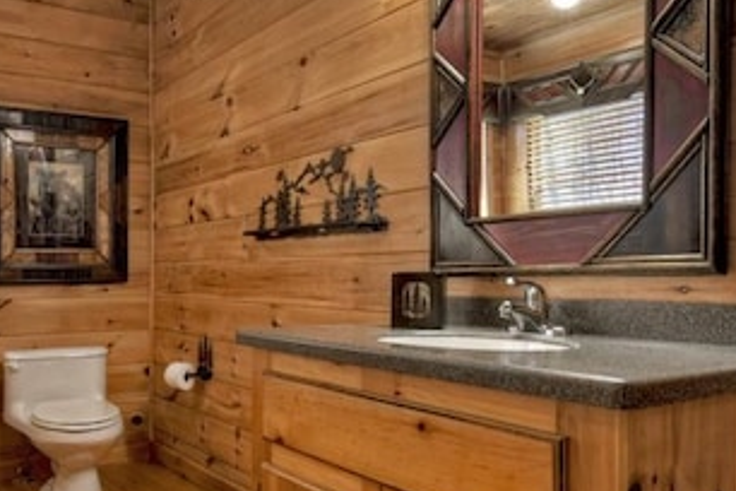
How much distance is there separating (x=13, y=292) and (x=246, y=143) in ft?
4.58

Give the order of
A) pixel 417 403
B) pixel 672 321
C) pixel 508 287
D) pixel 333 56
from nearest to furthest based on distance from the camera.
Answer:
pixel 417 403 → pixel 672 321 → pixel 508 287 → pixel 333 56

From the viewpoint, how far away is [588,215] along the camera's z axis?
174cm

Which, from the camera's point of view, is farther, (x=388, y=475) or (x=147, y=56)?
(x=147, y=56)

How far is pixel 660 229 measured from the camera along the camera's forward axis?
1614 millimetres

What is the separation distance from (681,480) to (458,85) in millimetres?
1233

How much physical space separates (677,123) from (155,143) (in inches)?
109

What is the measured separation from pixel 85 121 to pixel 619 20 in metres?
2.67

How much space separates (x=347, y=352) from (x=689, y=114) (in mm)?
825

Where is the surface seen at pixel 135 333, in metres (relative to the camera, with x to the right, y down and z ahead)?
(-1.22, 0.46, 3.65)

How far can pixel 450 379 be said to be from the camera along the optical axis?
1245 millimetres

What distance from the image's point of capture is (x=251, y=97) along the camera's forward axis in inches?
118

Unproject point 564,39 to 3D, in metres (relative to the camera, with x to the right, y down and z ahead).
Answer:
(0.44, -0.48, 1.85)

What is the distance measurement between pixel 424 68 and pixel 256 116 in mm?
966

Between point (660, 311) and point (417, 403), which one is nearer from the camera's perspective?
point (417, 403)

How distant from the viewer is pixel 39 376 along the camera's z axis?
3.09 metres

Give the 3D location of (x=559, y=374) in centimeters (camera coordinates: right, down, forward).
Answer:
(27, 19, 109)

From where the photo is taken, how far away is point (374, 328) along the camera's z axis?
2045 mm

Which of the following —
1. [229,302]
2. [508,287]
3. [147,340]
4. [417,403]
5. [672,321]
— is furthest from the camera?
[147,340]

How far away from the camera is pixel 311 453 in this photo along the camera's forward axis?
1573 millimetres

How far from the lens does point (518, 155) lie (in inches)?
75.7

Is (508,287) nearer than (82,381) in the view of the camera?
Yes

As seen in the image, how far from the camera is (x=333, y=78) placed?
2560 mm
